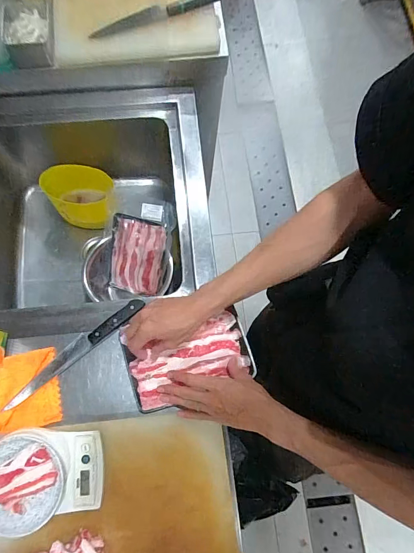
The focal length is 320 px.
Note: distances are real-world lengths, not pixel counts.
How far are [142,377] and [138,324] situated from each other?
0.11 m

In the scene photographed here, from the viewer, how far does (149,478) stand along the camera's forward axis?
18.89 inches

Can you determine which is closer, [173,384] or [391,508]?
[391,508]

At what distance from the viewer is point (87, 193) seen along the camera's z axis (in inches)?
39.33

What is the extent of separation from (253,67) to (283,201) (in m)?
0.82

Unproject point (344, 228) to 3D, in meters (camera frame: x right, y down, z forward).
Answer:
(0.174, -0.055, 0.429)

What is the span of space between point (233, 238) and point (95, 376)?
1118 millimetres

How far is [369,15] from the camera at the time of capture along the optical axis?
204.3cm

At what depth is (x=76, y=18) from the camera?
94.2 centimetres

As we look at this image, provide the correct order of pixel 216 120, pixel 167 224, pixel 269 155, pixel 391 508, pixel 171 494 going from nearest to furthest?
pixel 391 508 → pixel 171 494 → pixel 167 224 → pixel 216 120 → pixel 269 155

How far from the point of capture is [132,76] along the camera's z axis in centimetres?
86.3

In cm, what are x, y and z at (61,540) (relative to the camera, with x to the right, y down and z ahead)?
(-23.0, 42.0, 43.2)

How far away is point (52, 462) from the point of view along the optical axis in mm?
431

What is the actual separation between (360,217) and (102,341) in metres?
0.46

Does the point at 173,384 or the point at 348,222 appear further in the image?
the point at 173,384

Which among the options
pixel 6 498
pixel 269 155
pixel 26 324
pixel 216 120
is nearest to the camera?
pixel 6 498

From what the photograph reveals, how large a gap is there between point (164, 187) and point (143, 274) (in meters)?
0.33

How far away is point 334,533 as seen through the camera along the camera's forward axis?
44.77 inches

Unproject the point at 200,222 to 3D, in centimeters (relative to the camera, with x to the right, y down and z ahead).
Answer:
(-1.7, -11.6, 75.1)

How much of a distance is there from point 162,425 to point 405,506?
0.35 metres

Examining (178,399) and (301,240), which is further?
(178,399)

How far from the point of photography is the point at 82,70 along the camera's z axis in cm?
83.6

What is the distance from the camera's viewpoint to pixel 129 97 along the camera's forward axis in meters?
0.88
